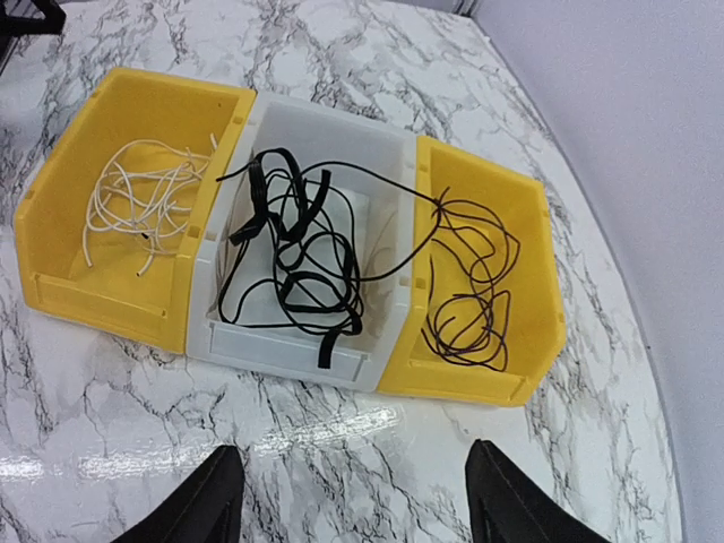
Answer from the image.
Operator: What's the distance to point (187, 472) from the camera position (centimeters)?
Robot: I'd say 21.2 cm.
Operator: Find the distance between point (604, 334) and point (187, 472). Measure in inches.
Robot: Estimated: 16.1 in.
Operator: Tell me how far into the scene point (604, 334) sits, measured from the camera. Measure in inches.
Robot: That's 14.1 in.
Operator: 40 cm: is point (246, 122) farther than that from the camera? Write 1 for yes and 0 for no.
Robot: 0
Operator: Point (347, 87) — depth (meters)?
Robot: The depth is 0.395 m.
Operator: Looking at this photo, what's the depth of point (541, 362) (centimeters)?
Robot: Estimated at 24.7 cm.
